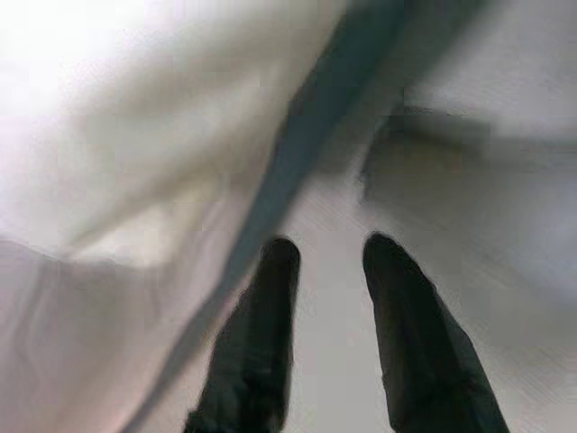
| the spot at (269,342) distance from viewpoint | 6.7 cm. |
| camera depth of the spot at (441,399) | 6.3 cm. |
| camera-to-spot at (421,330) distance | 7.0 cm. |
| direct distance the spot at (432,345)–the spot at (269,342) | 3.0 cm. |
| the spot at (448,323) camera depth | 7.0 cm. |
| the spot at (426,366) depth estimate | 6.6 cm. |
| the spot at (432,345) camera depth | 6.8 cm. |
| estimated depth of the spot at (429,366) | 6.6 cm. |
